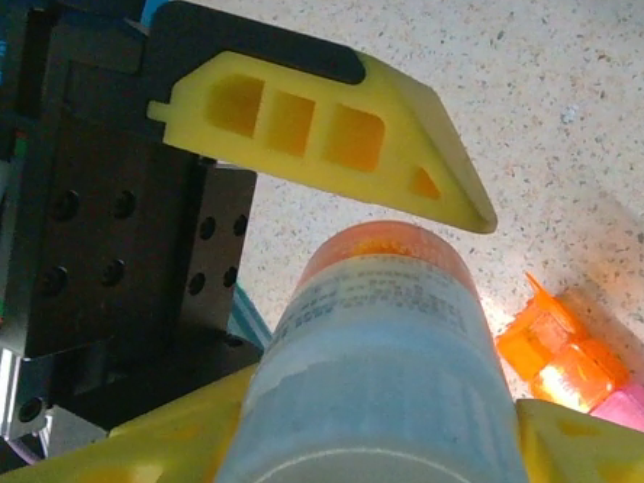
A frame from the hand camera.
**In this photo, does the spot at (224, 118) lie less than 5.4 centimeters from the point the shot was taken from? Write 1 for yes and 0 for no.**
0

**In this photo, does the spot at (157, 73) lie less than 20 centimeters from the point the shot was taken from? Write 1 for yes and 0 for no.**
1

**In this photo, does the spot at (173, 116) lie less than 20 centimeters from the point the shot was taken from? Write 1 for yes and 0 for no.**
1

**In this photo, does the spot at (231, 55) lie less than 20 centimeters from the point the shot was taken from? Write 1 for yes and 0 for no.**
1

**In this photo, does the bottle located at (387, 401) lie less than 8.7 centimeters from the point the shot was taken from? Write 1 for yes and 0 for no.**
1

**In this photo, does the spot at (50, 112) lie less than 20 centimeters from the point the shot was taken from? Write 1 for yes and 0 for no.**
1

